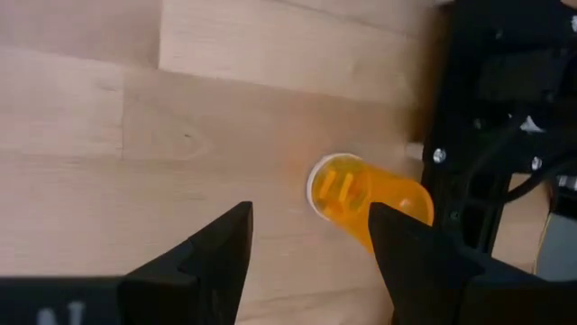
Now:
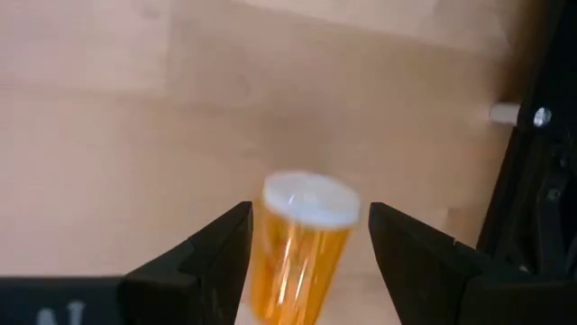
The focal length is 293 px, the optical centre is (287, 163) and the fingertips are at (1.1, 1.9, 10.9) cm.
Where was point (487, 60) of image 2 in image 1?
[397, 108]
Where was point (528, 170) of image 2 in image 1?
[435, 197]
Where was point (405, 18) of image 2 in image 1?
[328, 80]
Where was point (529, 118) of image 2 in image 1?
[430, 156]
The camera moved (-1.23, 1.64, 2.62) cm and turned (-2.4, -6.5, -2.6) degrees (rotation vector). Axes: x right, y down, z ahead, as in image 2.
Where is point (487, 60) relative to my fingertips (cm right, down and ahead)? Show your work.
In image 1: (397, 108)
Lens distortion: small
With the camera's turn undone = (397, 108) rotated by (2.4, 6.5, 2.6) degrees = (441, 98)
Parallax in x = 441 − 487 = -46 px
Pixels from centre = 441 − 287 = 154 px
Depth = (focal length × move right − pixels from centre × move ahead) ÷ parallax = (293 × (-1.23) − 154 × 2.62) ÷ (-46) = (-360.39 − 403.48) ÷ (-46) = -763.87 ÷ (-46) = 16.6 cm
Right of the camera ≈ 11.5 cm
Down from the camera ≈ -5.9 cm
From the fingertips = (right, down, depth) − fingertips = (11.5, -5.9, 16.6) − (1.1, 1.9, 10.9) = (10.4, -7.8, 5.7) cm
If I closed now, would that point be between the fingertips? no
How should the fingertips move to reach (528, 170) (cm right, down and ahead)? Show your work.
In image 1: (435, 197)
Lens distortion: small
With the camera's turn undone = (435, 197) rotated by (2.4, 6.5, 2.6) degrees = (477, 194)
Parallax in x = 477 − 528 = -51 px
Pixels from centre = 477 − 287 = 190 px
Depth = (focal length × move right − pixels from centre × move ahead) ÷ parallax = (293 × (-1.23) − 190 × 2.62) ÷ (-51) = (-360.39 − 497.8) ÷ (-51) = -858.19 ÷ (-51) = 16.8 cm
Right of the camera ≈ 14.0 cm
Down from the camera ≈ 0.4 cm
From the fingertips = (right, down, depth) − fingertips = (14.0, 0.4, 16.8) − (1.1, 1.9, 10.9) = (12.9, -1.5, 5.9) cm
If I closed now, would that point be between the fingertips? no
